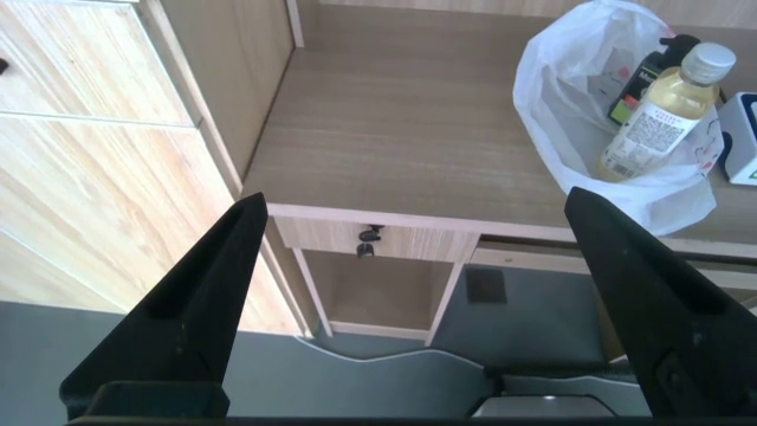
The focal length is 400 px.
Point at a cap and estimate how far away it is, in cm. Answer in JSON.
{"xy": [707, 63], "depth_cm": 37.7}
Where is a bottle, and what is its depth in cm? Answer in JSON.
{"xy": [679, 99], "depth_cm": 40.6}
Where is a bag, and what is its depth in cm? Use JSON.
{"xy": [582, 58], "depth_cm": 60.0}
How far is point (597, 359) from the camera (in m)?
1.073
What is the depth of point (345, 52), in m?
0.661
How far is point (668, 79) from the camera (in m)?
0.411
